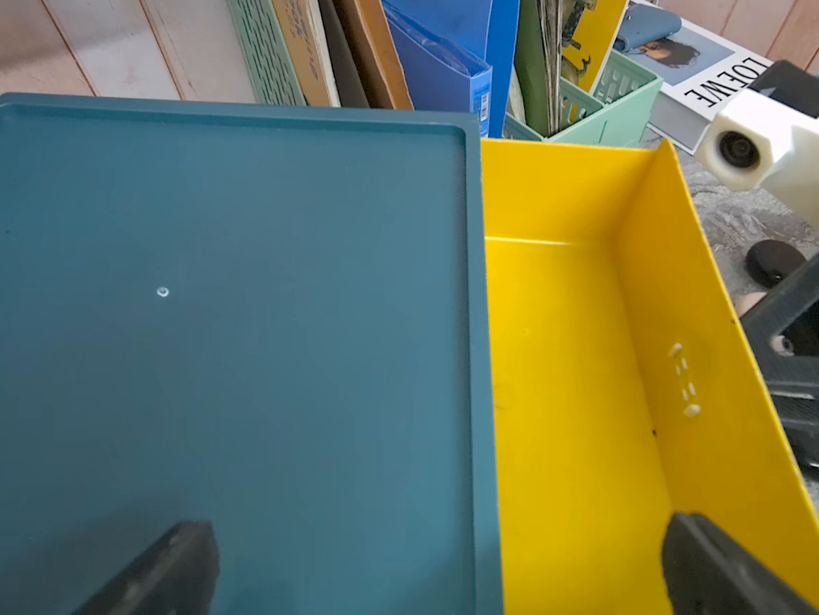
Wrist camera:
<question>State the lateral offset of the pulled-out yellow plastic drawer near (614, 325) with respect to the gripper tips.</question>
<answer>Right 0.079 meters.</answer>
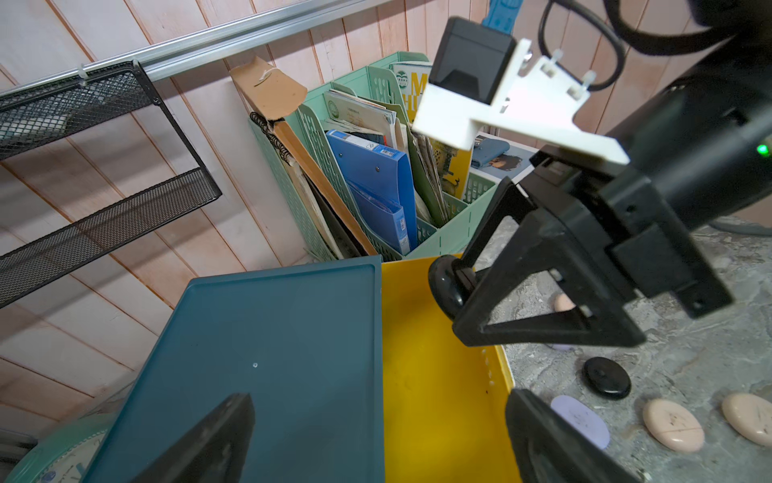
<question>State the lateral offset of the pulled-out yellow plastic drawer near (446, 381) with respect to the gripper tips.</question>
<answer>Right 0.059 meters.</answer>
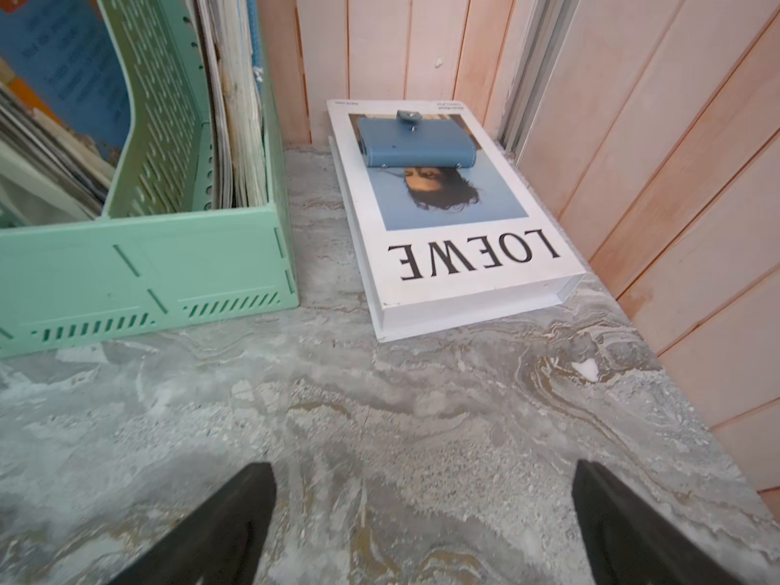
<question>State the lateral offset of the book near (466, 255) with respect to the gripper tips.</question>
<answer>Right 0.030 meters.</answer>
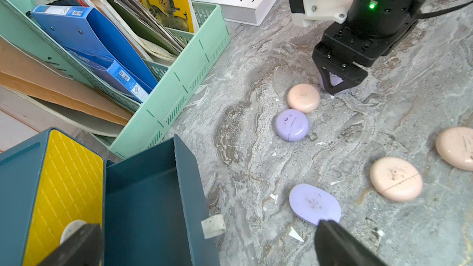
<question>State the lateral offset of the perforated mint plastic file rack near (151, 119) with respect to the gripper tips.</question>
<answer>Left 0.099 meters.</answer>
